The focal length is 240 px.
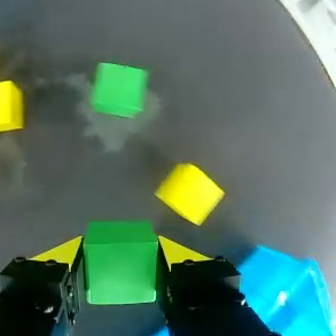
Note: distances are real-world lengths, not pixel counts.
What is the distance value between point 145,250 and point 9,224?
0.125m

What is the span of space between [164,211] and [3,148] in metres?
0.132

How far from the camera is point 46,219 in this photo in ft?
0.522

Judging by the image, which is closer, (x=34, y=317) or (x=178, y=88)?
(x=34, y=317)

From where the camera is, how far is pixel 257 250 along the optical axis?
0.667 ft

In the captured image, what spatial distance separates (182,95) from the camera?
0.603 ft

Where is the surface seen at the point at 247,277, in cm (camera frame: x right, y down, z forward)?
(7.0, 9.3, 18.4)

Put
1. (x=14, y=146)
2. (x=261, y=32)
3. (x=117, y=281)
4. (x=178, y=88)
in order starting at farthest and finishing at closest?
1. (x=261, y=32)
2. (x=178, y=88)
3. (x=14, y=146)
4. (x=117, y=281)

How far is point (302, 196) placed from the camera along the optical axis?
0.218 metres

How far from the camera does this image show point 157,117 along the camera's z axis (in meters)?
0.179

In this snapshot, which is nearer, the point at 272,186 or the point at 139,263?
the point at 139,263

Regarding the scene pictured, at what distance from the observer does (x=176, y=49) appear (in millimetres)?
182

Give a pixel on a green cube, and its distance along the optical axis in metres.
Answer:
(121,261), 0.089 metres

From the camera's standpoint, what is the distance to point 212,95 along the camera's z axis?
190mm

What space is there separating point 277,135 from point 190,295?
0.598 ft

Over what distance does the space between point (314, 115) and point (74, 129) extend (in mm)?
237

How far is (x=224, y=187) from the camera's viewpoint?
0.194m

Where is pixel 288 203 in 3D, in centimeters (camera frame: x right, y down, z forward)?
(11.7, 3.5, 21.3)
